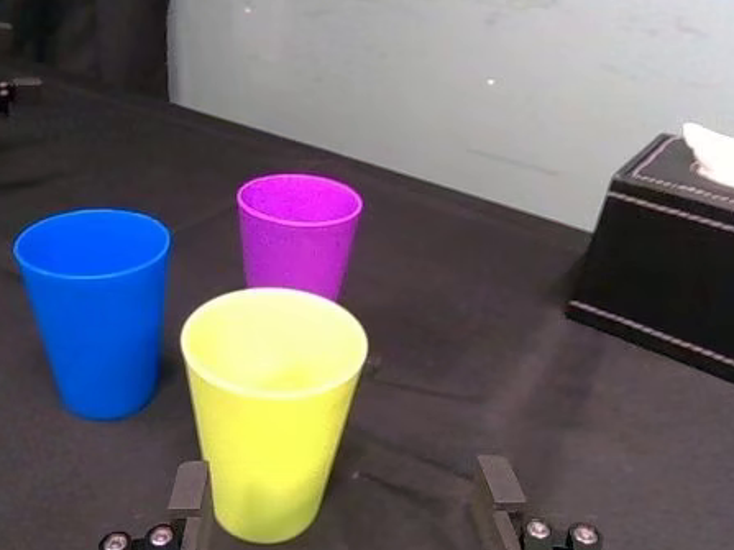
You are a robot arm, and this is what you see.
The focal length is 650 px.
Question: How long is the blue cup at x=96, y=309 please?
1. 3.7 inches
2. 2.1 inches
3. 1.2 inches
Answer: 1

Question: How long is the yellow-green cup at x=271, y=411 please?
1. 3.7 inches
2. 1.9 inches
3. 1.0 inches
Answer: 1

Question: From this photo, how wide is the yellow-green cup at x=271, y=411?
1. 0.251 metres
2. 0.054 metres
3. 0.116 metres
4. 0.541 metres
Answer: 2

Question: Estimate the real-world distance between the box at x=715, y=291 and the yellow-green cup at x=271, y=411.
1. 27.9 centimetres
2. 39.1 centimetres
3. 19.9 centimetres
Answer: 1

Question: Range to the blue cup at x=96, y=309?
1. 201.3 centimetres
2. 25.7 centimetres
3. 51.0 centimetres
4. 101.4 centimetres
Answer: 2

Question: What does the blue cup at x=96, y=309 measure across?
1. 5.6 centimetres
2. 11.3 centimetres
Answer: 1

